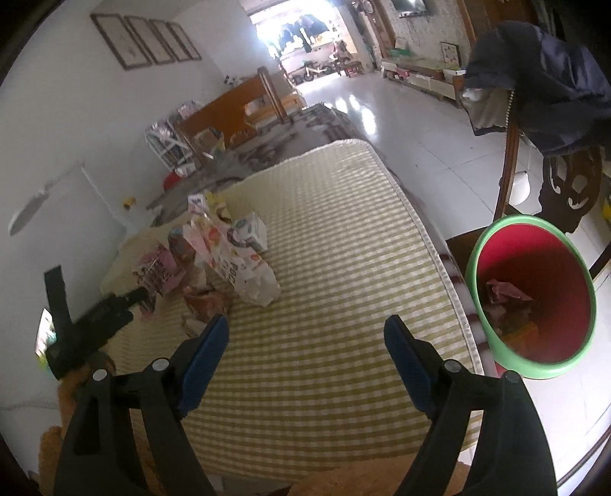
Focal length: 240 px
distance camera to point (317, 285)	10.0 in.
farther one between point (241, 403) and point (479, 114)	Point (479, 114).
depth at point (442, 152)	54.5 in.
